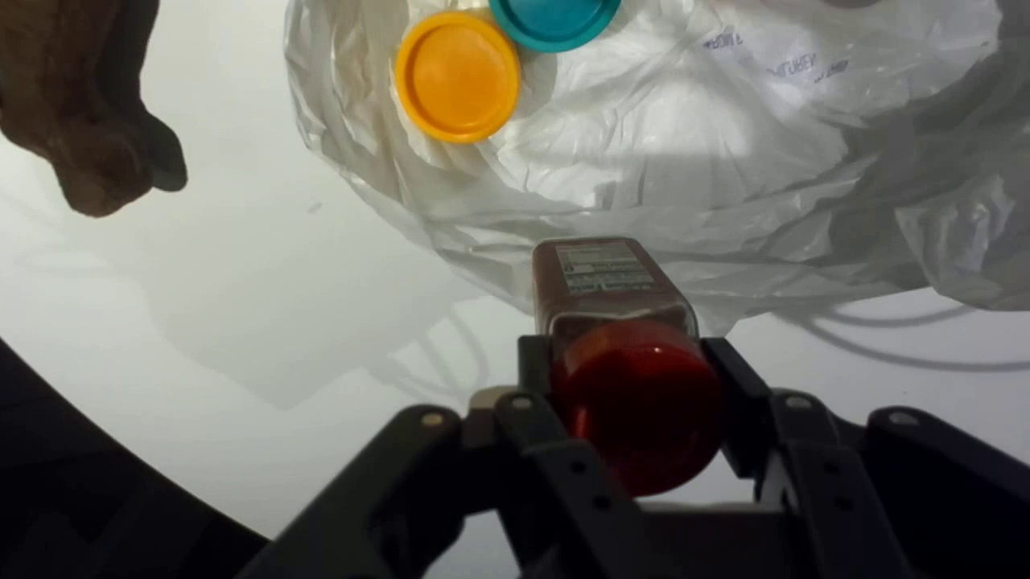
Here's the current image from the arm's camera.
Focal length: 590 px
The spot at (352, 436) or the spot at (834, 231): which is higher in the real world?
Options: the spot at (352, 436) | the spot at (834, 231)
the spot at (834, 231)
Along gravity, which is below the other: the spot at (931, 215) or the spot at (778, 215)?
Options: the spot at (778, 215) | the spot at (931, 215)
the spot at (778, 215)
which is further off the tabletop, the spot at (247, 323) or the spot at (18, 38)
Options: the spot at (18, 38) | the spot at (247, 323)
the spot at (18, 38)
